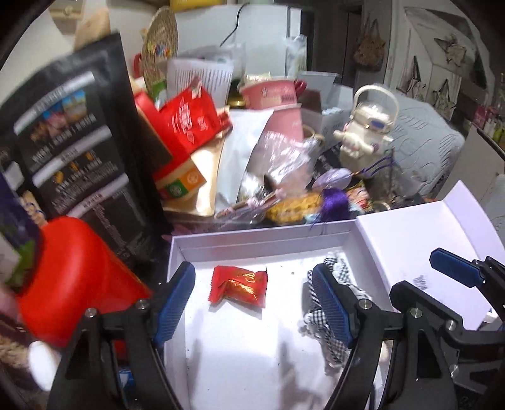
[INFO] the red candy packet located at (x=239, y=285) major axis length (inches): 2.4
[INFO] the red candy packet located at (x=239, y=285) distance from lens (inches): 7.4
